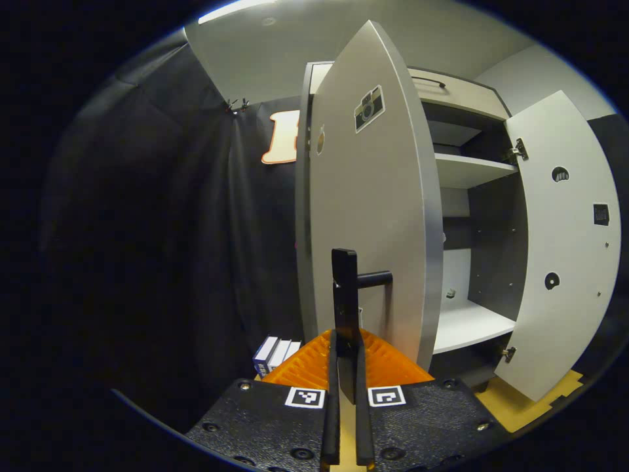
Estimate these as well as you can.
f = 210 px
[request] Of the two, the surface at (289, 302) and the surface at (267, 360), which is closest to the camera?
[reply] The surface at (267, 360)
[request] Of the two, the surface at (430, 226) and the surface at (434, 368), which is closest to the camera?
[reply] The surface at (430, 226)
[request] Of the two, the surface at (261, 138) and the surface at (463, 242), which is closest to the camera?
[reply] The surface at (463, 242)
